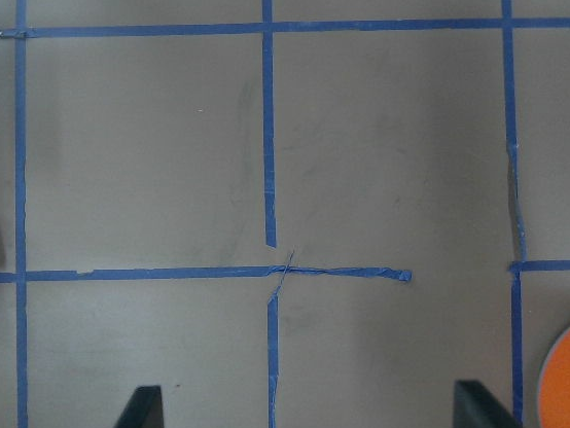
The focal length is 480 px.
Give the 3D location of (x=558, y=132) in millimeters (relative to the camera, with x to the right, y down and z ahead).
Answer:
(267, -80, 476)

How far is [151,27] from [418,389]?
43.8 cm

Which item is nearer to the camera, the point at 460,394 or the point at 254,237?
the point at 460,394

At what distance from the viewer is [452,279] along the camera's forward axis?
46.8 cm

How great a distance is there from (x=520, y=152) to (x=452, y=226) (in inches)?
3.88

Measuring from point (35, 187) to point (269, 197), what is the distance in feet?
0.748

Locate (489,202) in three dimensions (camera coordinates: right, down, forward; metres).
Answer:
(0.198, -0.011, 0.472)

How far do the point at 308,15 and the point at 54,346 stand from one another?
0.406m

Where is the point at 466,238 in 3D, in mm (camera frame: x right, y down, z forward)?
(176, 24, 470)

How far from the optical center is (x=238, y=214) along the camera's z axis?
1.522 feet

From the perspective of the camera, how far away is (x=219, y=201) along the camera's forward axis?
0.464 metres

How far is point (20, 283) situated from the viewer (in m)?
0.454

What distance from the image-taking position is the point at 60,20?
0.465 meters

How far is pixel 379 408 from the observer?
461 millimetres

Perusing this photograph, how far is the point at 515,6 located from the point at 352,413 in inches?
16.87

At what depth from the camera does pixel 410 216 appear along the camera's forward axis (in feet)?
1.539

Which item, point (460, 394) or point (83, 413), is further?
point (83, 413)

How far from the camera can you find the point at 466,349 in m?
0.466

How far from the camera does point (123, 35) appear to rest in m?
0.466

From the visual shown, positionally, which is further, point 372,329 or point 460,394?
point 372,329

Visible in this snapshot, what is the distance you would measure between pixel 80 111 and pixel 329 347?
334 mm
